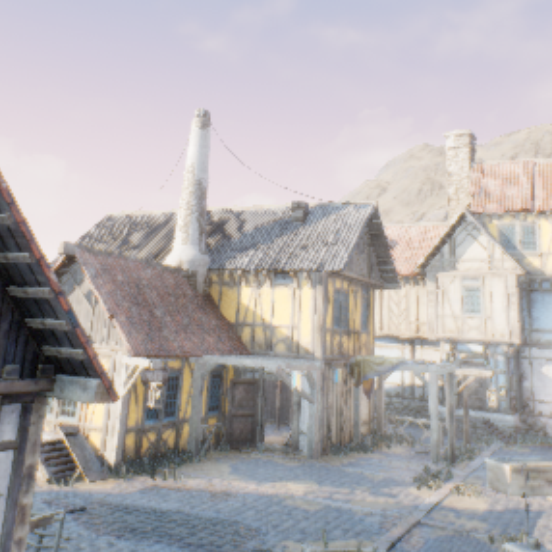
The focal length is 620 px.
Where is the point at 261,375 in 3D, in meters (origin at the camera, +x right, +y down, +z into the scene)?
(-0.56, 3.20, 22.64)

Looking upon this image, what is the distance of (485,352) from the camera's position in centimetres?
2916

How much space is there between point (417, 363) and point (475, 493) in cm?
619

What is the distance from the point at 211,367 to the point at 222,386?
2080mm

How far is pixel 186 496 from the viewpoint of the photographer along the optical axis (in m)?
15.6

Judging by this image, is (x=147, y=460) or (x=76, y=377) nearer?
(x=76, y=377)

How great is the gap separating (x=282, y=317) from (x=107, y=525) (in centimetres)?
1061

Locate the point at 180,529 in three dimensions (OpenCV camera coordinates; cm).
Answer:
(-190, 472, 1324)

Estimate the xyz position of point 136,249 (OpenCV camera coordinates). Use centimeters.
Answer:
(-597, -125, 2631)

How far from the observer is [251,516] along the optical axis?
47.7 feet

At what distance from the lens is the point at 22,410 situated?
7201mm

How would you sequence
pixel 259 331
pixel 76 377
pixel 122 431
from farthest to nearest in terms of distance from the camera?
pixel 259 331, pixel 122 431, pixel 76 377

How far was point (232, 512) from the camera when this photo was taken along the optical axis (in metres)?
14.7

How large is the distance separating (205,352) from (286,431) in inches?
307

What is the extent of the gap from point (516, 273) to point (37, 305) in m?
26.3

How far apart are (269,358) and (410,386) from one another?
13.8 m

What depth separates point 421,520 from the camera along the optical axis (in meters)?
15.3

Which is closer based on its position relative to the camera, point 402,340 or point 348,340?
point 348,340

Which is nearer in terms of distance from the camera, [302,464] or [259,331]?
[302,464]

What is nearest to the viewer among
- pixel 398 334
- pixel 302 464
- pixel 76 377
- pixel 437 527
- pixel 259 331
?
pixel 76 377

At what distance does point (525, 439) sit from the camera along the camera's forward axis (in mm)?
28500

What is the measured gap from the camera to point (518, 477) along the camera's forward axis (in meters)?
4.75

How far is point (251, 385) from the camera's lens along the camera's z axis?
2247cm
